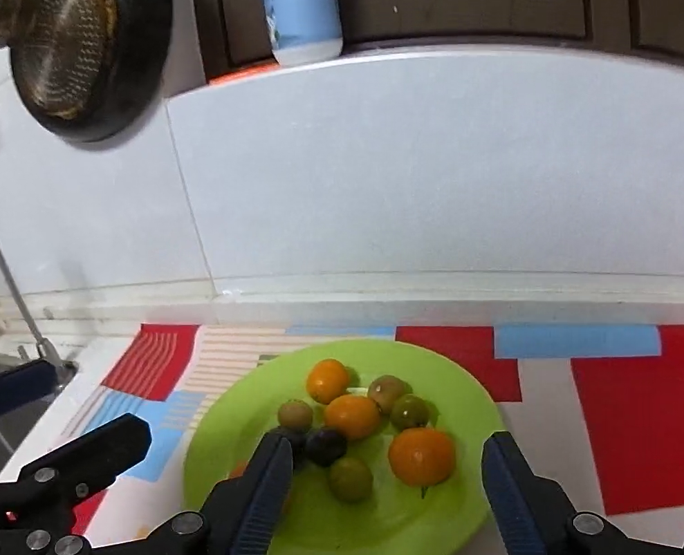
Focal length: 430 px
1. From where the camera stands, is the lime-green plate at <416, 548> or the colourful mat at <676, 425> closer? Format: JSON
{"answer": "lime-green plate"}
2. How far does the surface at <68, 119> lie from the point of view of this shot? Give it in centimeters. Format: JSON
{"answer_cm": 32.2}
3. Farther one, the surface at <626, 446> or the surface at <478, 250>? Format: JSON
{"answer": "surface at <478, 250>"}
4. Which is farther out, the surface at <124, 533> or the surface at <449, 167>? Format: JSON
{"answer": "surface at <449, 167>"}
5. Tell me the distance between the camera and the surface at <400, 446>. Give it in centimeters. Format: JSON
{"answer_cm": 23.3}
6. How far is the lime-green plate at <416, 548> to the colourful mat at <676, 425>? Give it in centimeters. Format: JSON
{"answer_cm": 21.4}
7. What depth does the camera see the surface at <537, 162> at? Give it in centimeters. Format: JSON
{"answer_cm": 29.2}
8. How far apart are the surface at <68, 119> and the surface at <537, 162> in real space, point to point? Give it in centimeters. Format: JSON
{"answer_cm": 41.0}
